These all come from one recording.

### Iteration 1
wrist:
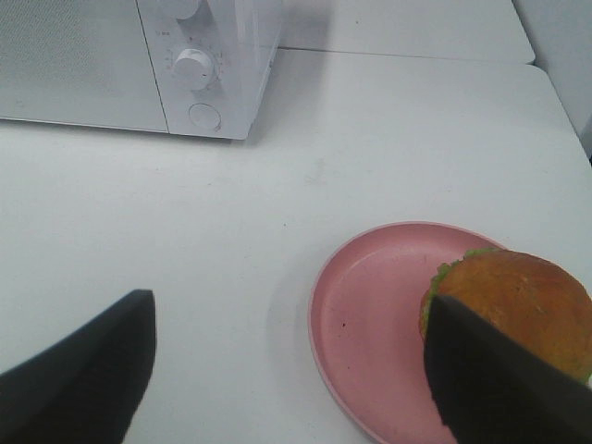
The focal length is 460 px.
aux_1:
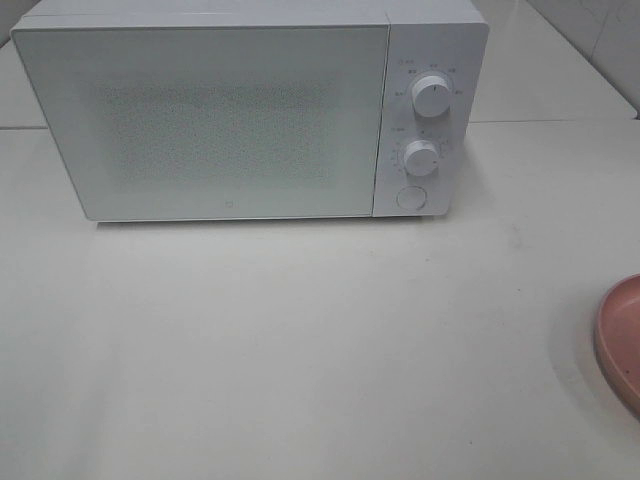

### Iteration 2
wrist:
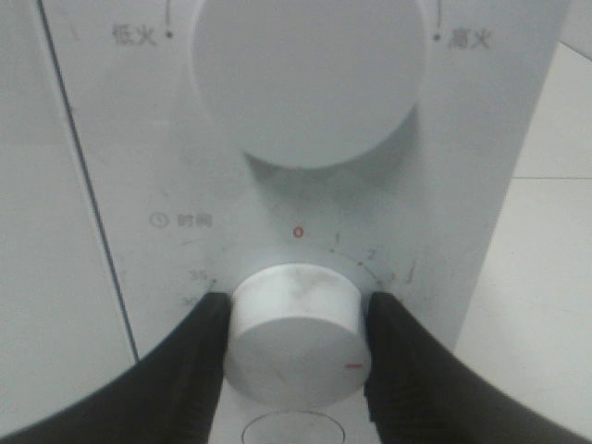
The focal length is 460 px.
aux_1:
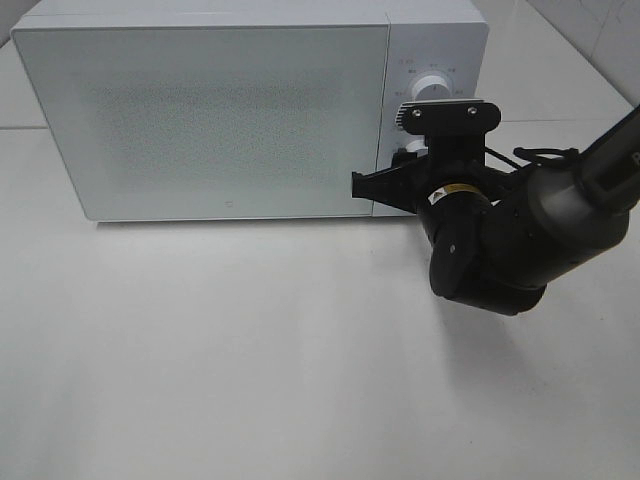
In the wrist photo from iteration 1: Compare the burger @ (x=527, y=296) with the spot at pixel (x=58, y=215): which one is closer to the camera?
The burger @ (x=527, y=296).
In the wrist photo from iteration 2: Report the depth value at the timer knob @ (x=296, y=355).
4.3 inches.
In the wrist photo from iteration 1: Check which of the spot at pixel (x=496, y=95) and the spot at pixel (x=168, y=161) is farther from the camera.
The spot at pixel (x=496, y=95).
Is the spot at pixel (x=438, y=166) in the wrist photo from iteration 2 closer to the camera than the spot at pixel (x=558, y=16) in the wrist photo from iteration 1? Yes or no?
Yes.
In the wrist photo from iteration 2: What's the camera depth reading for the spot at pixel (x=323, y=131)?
3.1 inches.
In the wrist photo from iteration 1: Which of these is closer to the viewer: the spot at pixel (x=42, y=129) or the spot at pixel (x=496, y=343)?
The spot at pixel (x=496, y=343).
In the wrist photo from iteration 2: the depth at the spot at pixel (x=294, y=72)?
2.8 inches.
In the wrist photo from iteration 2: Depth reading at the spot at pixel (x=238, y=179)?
3.9 inches.
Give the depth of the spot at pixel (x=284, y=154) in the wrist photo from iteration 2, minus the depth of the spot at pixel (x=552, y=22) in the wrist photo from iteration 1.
-22.5 inches.
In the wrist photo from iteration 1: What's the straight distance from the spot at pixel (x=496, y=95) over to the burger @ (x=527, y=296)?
15.7 inches.
